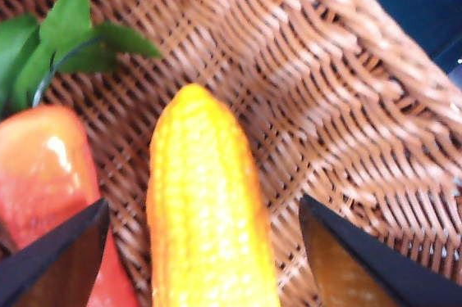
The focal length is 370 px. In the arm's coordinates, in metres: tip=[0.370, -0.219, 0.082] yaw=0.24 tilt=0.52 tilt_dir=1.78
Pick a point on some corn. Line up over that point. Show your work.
Corn: at (211, 215)
Spot straight below the gripper: (208, 205)
Error right in the image ≈ 0.001 m
Error up in the image ≈ -0.003 m
Image right, in the arm's axes = (cos(yaw), sin(yaw)) = (cos(0.24), sin(0.24)) = (0.971, 0.238)
Image up, in the arm's axes = (-sin(yaw), cos(yaw)) = (-0.238, 0.971)
Move = error right * image right + error up * image up = 0.001 * (0.971, 0.238) + (-0.003) * (-0.238, 0.971) = (0.002, -0.003) m
Target = tip + move = (0.370, -0.219) + (0.002, -0.003) = (0.372, -0.222) m
Distance to move = sqrt(0.002^2 + (-0.003)^2) = 0.004 m
Lined up to begin with (within 0.02 m)? 0.004 < 0.02, so yes
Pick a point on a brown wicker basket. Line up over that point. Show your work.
Brown wicker basket: at (330, 84)
Spot straight below the gripper: (208, 205)
Error right in the image ≈ 0.048 m
Error up in the image ≈ 0.045 m
Image right, in the arm's axes = (cos(yaw), sin(yaw)) = (cos(0.24), sin(0.24)) = (0.971, 0.238)
Image up, in the arm's axes = (-sin(yaw), cos(yaw)) = (-0.238, 0.971)
Move = error right * image right + error up * image up = 0.048 * (0.971, 0.238) + 0.045 * (-0.238, 0.971) = (0.036, 0.055) m
Target = tip + move = (0.370, -0.219) + (0.036, 0.055) = (0.406, -0.164) m
Distance to move = sqrt(0.036^2 + 0.055^2) = 0.066 m
Lined up to begin with (within 0.02 m)? 0.066 >= 0.02, so no
